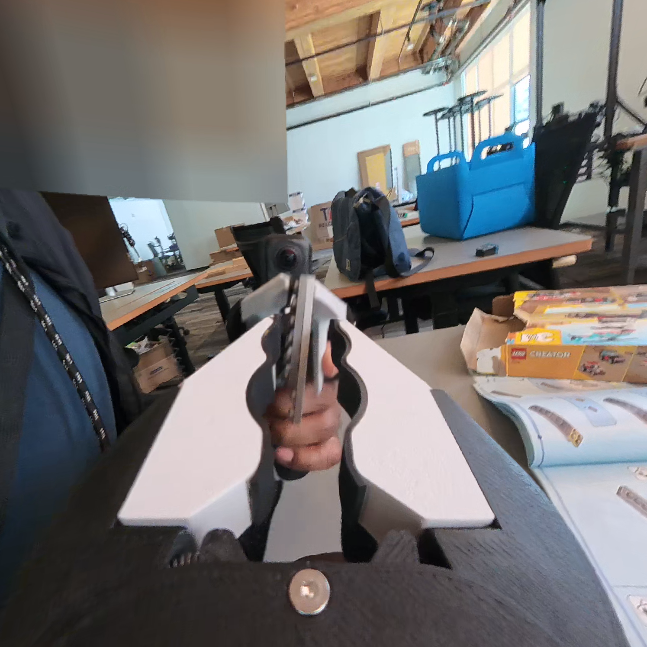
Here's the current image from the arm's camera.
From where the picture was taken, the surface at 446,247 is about 132.5 cm away.
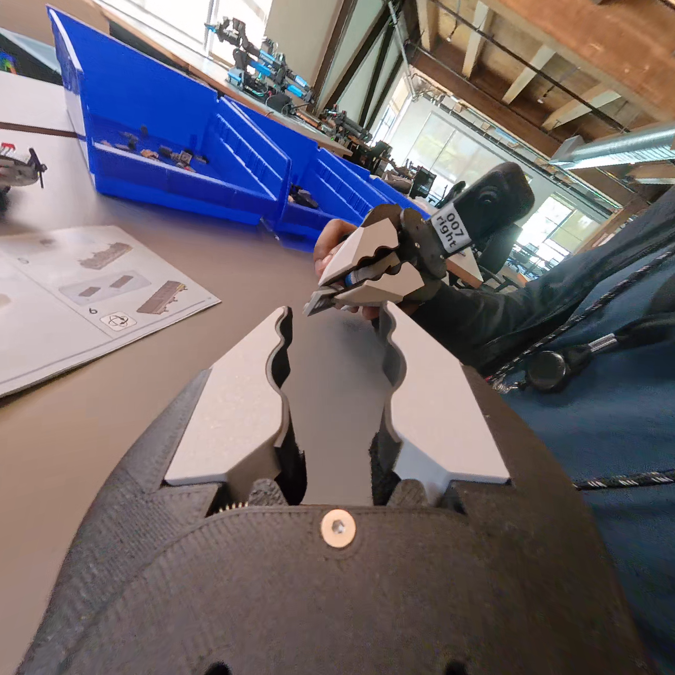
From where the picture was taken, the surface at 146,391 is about 17.6 cm away.
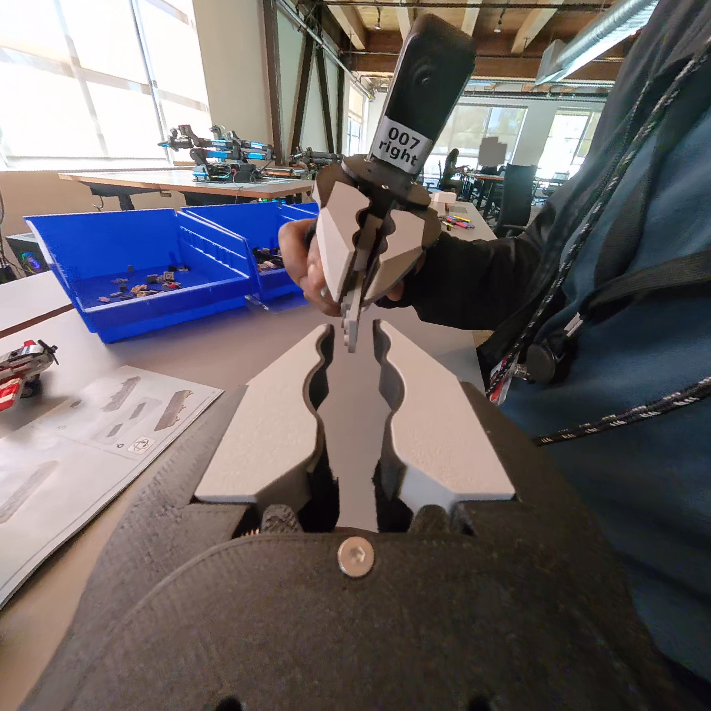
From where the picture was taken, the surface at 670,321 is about 13.4 cm away.
